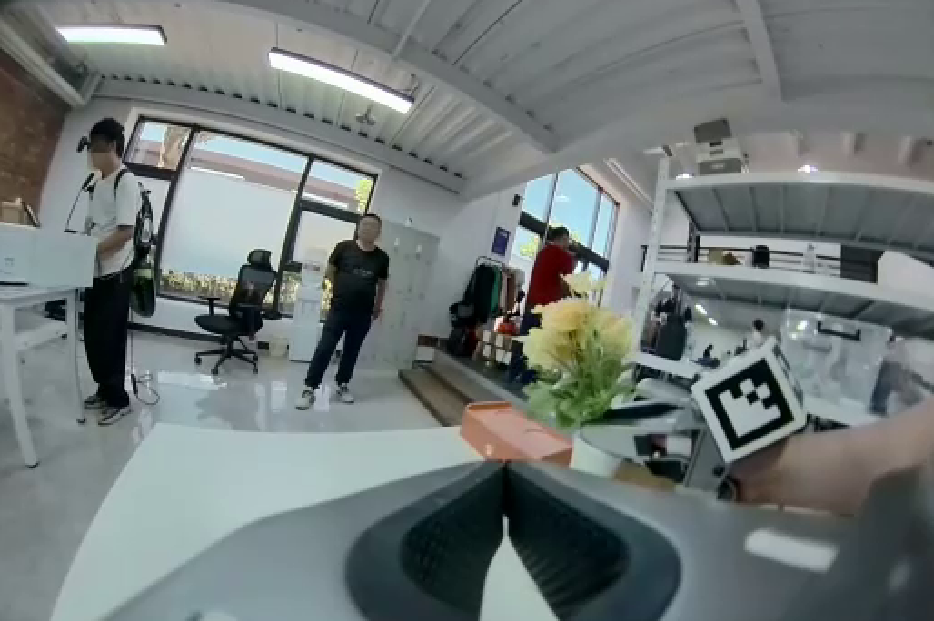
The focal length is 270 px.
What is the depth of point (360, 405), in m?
2.161
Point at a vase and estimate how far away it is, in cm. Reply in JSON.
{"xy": [589, 458], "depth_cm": 25.5}
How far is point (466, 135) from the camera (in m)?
2.658
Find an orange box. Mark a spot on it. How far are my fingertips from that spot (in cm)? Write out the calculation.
Where the fingertips would meet: pixel (515, 451), depth: about 11.0 cm
Orange box: pixel (496, 429), depth: about 55.1 cm
Ahead = object depth - fingertip depth = 55.1 - 11.0 = 44.1 cm
Right of the fingertips: about -0.7 cm
Down from the fingertips: about 16.4 cm
Total distance = sqrt(ahead^2 + right^2 + down^2) = sqrt(44.1^2 + (-0.7)^2 + 16.4^2) = 47.1 cm
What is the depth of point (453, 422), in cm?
208.8
